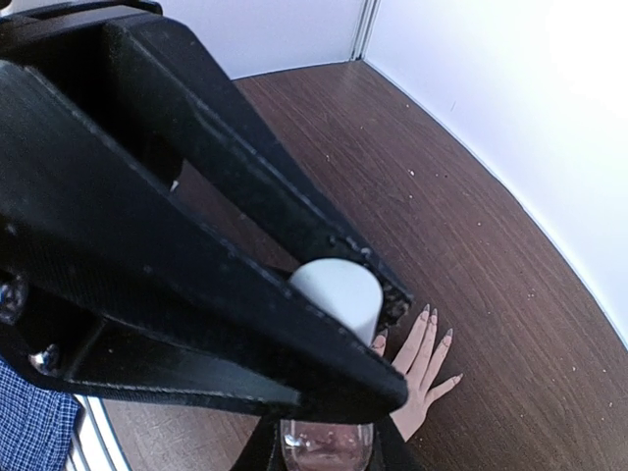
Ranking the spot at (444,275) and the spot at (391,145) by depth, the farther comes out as the spot at (391,145).
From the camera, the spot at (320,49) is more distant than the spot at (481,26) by 24.1 centimetres.
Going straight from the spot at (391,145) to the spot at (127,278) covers 57.7 centimetres.
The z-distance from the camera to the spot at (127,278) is 3.1 centimetres.
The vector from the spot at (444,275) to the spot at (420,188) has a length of 15.5 centimetres.
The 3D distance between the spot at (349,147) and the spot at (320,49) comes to 37.0 centimetres.
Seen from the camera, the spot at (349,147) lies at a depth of 54.0 centimetres.
